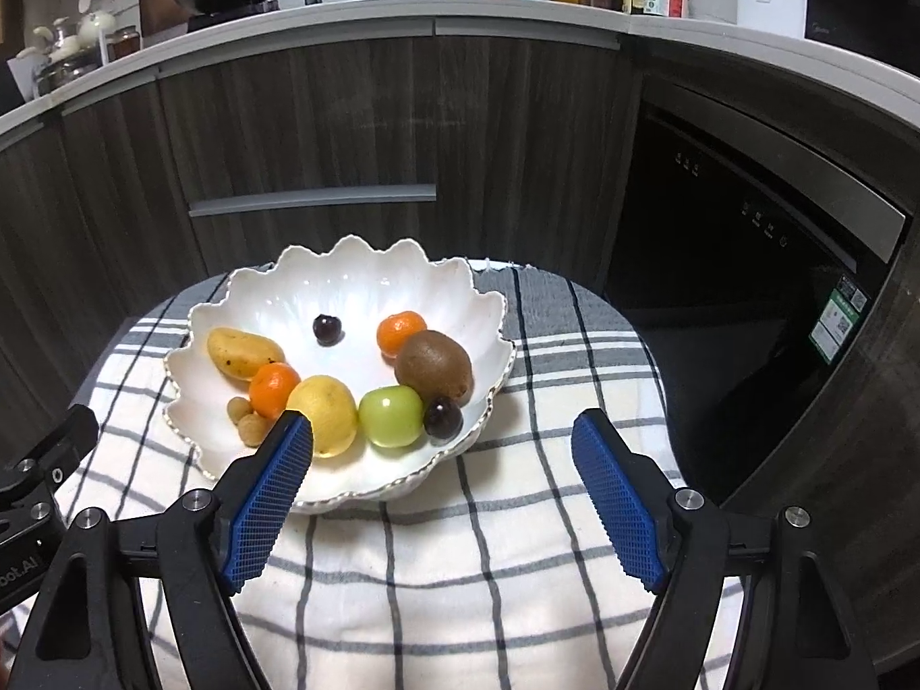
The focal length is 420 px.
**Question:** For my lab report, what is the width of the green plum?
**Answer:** Approx. 45 mm.

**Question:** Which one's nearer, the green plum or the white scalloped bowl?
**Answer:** The green plum.

